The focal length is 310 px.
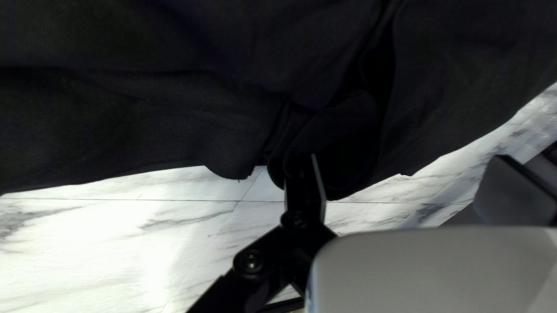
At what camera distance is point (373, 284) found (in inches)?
2.54

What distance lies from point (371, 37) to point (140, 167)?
12.8 cm

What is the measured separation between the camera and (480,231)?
0.248 ft

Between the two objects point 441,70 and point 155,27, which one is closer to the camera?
point 155,27

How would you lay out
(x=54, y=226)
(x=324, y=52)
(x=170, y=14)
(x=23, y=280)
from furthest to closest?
(x=23, y=280) > (x=54, y=226) > (x=324, y=52) > (x=170, y=14)

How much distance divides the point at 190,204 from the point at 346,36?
157mm

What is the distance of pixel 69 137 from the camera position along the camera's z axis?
0.112 m

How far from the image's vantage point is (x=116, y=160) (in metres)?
0.143

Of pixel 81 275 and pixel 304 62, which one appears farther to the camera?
pixel 81 275

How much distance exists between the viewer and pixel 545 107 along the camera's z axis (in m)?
0.346

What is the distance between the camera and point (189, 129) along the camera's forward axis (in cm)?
15.1

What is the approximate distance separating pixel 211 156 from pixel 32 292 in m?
0.186

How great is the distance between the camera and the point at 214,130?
0.498ft

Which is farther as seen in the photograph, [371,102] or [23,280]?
[23,280]

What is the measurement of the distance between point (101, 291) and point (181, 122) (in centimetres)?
20.3

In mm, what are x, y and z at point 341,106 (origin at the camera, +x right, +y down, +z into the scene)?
(33, -24, 146)

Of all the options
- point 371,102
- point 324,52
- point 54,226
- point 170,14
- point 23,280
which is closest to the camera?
point 170,14

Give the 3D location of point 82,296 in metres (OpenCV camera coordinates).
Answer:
(-0.159, 0.116, 0.256)

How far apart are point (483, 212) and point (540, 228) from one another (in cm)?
6.9

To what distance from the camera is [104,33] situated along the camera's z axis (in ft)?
0.293

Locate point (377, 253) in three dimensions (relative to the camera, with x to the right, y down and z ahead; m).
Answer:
(0.024, 0.022, 0.071)

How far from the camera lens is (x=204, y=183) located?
0.207 m

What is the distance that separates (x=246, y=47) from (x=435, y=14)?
94mm
